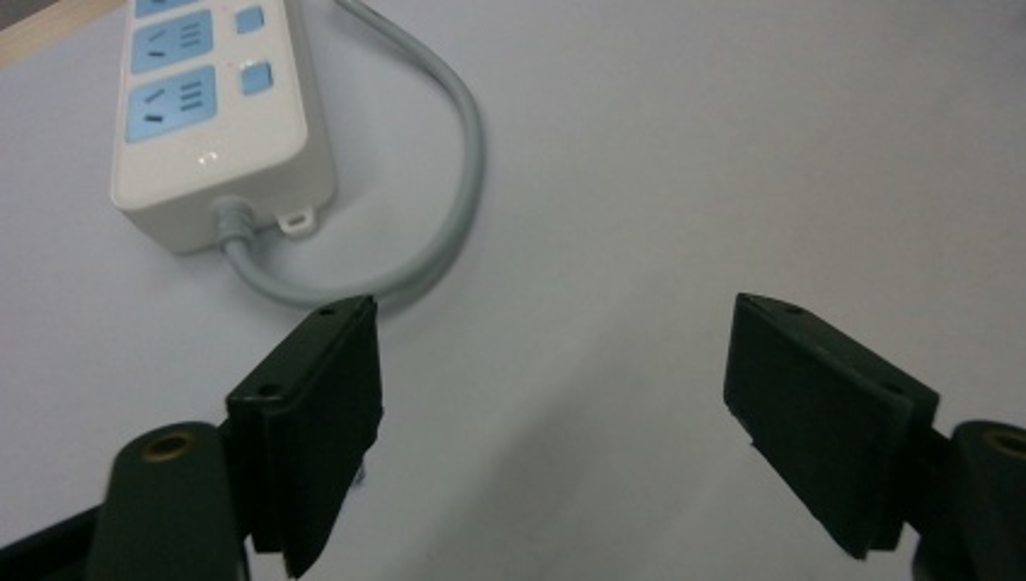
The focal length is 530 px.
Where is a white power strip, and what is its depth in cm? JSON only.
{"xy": [223, 136], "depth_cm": 18.7}
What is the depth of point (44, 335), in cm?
18.8
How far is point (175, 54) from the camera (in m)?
0.215
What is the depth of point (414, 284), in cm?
18.3
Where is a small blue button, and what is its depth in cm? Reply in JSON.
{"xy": [257, 78], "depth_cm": 20.1}
